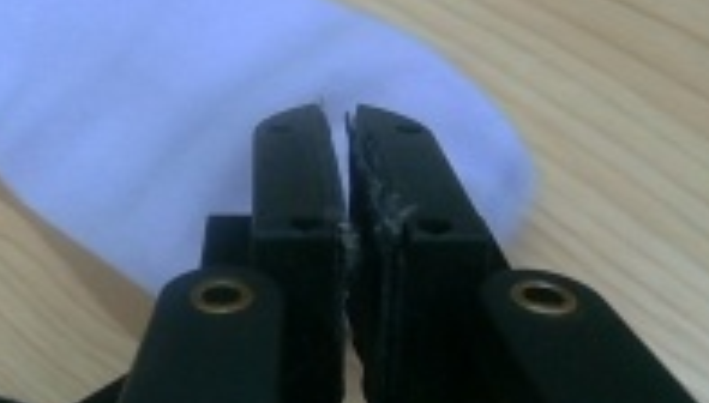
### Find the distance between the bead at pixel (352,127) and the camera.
not in frame

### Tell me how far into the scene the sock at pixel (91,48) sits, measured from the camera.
168 millimeters

